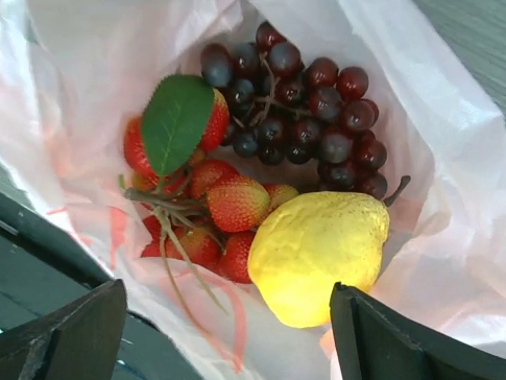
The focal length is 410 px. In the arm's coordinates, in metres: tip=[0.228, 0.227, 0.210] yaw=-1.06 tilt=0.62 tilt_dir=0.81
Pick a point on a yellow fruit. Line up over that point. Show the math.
Yellow fruit: at (323, 238)
Spot straight below the gripper: (265, 228)
Gap right in the image ≈ 0.034 m
Gap up in the image ≈ 0.001 m
Image right, in the arm's axes = (cos(yaw), sin(yaw)) = (cos(-1.06), sin(-1.06)) = (0.489, -0.872)
Image up, in the arm's axes = (-sin(yaw), cos(yaw)) = (0.872, 0.489)
Move = gap right × image right + gap up × image up = 0.034 × (0.489, -0.872) + 0.001 × (0.872, 0.489) = (0.017, -0.029) m
Goal = tip + move = (0.228, 0.227) + (0.017, -0.029) = (0.245, 0.198) m
Distance to move = √(0.017² + (-0.029)²) = 0.034 m
Lined up before moving (within 0.02 m)? 0.034 ≥ 0.02, so no
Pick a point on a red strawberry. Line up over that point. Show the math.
Red strawberry: at (238, 200)
Spot straight below the gripper: (265, 228)
Gap right in the image ≈ -0.018 m
Gap up in the image ≈ 0.012 m
Image right, in the arm's axes = (cos(yaw), sin(yaw)) = (cos(-1.06), sin(-1.06)) = (0.489, -0.872)
Image up, in the arm's axes = (-sin(yaw), cos(yaw)) = (0.872, 0.489)
Move = gap right × image right + gap up × image up = -0.018 × (0.489, -0.872) + 0.012 × (0.872, 0.489) = (0.002, 0.022) m
Goal = tip + move = (0.228, 0.227) + (0.002, 0.022) = (0.230, 0.249) m
Distance to move = √(0.002² + 0.022²) = 0.022 m
Lined up before moving (within 0.02 m)? 0.022 ≥ 0.02, so no
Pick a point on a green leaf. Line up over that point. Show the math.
Green leaf: at (175, 117)
Spot straight below the gripper: (265, 228)
Gap right in the image ≈ -0.057 m
Gap up in the image ≈ 0.062 m
Image right, in the arm's axes = (cos(yaw), sin(yaw)) = (cos(-1.06), sin(-1.06)) = (0.489, -0.872)
Image up, in the arm's axes = (-sin(yaw), cos(yaw)) = (0.872, 0.489)
Move = gap right × image right + gap up × image up = -0.057 × (0.489, -0.872) + 0.062 × (0.872, 0.489) = (0.026, 0.080) m
Goal = tip + move = (0.228, 0.227) + (0.026, 0.080) = (0.254, 0.307) m
Distance to move = √(0.026² + 0.080²) = 0.084 m
Lined up before moving (within 0.02 m)? 0.084 ≥ 0.02, so no
